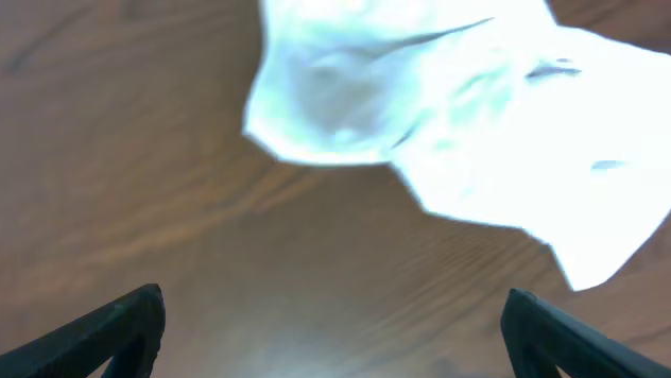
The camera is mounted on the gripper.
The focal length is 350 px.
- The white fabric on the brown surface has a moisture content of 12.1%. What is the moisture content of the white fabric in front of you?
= The white fabric has a moisture content of 12.1%.
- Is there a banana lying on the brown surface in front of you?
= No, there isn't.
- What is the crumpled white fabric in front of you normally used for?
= Fabric like that is normally used for wiping or covering things, or as clothing.
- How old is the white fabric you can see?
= I can't tell how old the fabric is from the photo.
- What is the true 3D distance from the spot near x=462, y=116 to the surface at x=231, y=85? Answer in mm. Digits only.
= 223
